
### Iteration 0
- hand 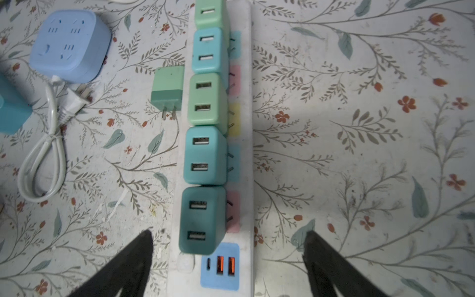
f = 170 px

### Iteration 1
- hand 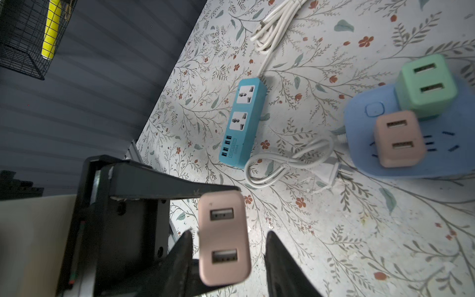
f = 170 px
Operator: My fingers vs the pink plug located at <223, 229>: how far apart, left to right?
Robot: 2 mm left
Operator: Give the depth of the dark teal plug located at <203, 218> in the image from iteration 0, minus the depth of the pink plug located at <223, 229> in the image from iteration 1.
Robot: 24 mm
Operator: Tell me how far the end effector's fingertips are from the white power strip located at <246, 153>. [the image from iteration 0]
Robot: 75 mm
